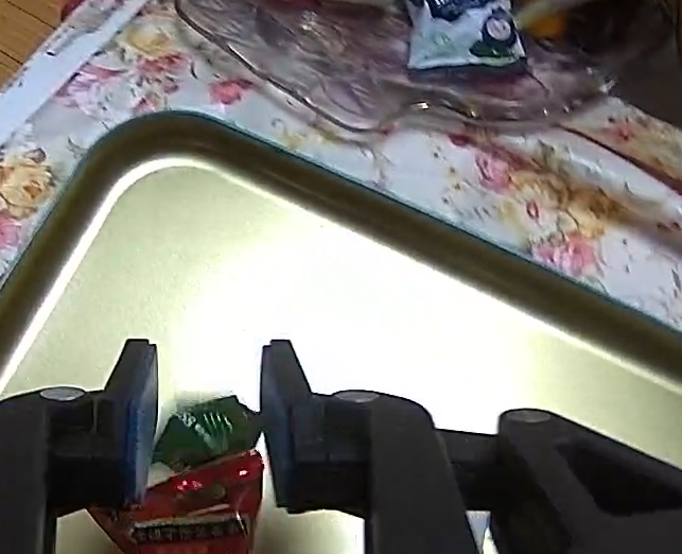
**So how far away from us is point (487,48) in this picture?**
Approximately 31.8cm.

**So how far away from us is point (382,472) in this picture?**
Approximately 8.7cm.

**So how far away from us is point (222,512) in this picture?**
Approximately 25.7cm.

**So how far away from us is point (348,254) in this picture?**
Approximately 30.5cm.

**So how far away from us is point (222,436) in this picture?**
Approximately 27.7cm.

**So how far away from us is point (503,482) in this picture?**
Approximately 9.6cm.

